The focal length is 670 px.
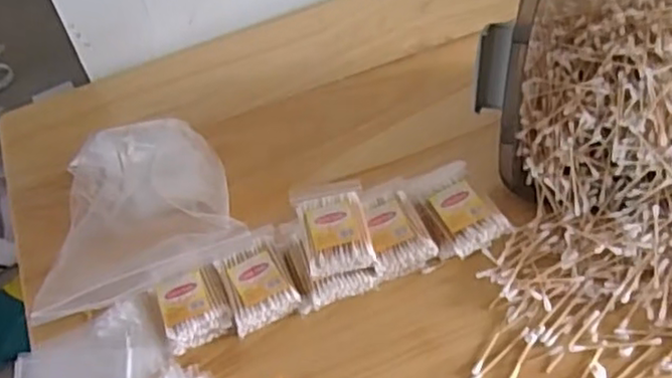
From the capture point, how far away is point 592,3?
2.152 feet

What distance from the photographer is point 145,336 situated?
580mm

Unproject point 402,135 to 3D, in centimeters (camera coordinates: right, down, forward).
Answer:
(7.3, -5.9, 73.4)

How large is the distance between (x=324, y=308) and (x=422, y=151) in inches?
7.87

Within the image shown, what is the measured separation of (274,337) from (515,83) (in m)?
0.299

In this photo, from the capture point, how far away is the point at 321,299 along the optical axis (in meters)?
0.574

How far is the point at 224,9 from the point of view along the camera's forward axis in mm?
834

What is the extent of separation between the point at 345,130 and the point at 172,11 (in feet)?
0.859

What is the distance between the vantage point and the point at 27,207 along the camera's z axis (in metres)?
0.700

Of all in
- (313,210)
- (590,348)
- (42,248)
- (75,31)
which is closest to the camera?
(590,348)

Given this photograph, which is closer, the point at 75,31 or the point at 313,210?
the point at 313,210

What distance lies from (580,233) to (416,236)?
5.83 inches

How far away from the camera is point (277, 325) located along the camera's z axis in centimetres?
59.8

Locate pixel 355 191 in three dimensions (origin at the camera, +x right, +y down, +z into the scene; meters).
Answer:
(0.018, 0.002, 0.623)

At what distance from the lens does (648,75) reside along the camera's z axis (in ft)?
1.949

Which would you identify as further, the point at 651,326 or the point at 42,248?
the point at 42,248

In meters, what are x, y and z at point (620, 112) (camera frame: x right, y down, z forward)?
(0.257, -0.070, 0.610)

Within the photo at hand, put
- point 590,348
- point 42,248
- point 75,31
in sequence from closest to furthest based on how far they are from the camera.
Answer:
point 590,348, point 42,248, point 75,31

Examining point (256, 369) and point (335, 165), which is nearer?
point (256, 369)

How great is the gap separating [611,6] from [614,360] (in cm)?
32.2

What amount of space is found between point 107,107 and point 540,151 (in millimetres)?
484

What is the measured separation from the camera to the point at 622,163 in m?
0.617

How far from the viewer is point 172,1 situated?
2.629ft
